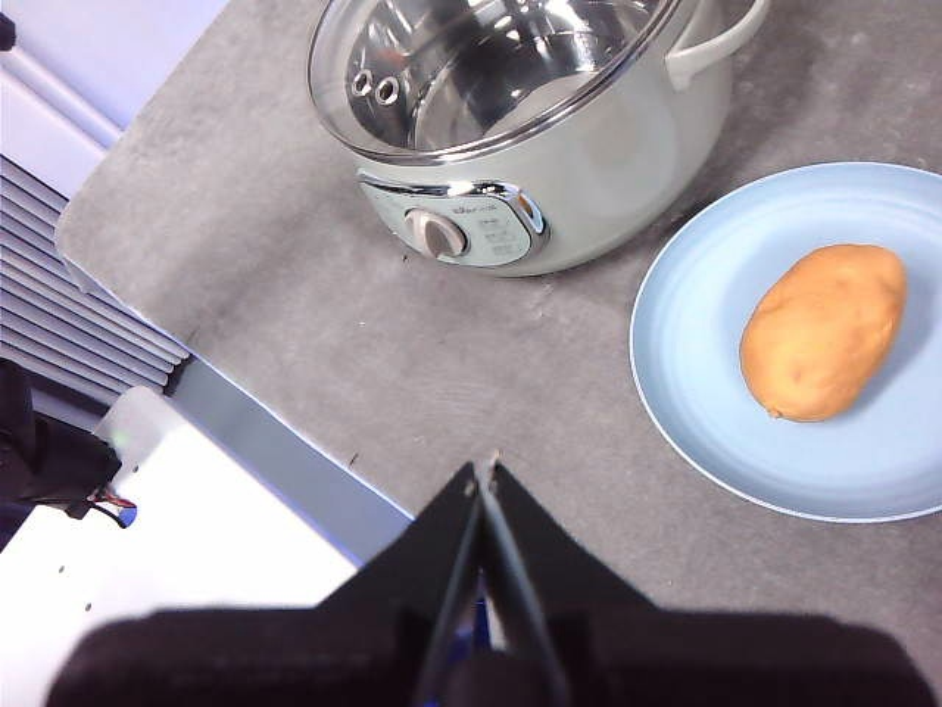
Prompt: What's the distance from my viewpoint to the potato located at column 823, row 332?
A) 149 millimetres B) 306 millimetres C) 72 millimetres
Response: B)

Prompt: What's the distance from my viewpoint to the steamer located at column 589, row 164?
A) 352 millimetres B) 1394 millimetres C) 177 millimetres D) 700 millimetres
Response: A)

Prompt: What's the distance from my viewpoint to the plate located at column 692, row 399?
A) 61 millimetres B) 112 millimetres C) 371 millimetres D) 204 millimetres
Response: C)

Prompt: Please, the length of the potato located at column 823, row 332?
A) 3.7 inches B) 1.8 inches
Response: A)

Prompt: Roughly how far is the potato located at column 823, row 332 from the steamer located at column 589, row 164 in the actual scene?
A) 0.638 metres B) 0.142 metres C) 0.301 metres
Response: B)

